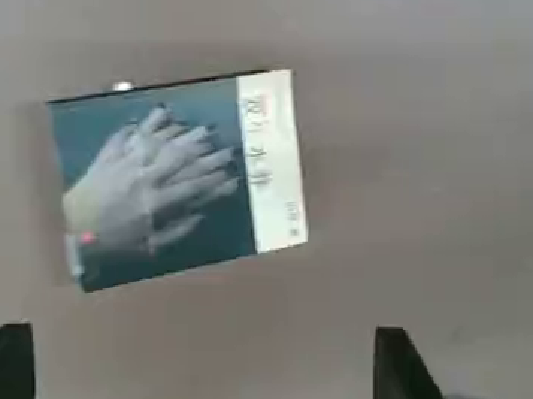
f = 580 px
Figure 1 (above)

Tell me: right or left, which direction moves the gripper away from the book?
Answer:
right
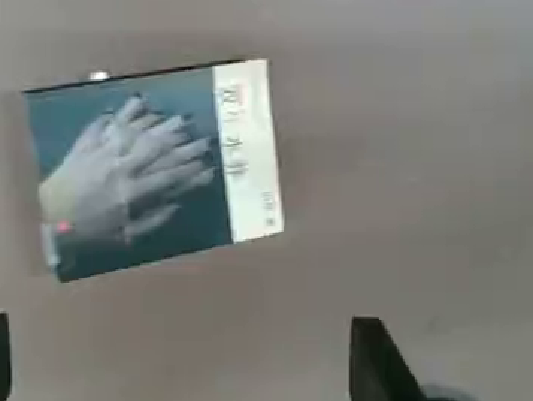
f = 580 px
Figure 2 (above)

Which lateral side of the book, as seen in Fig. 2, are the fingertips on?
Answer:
right
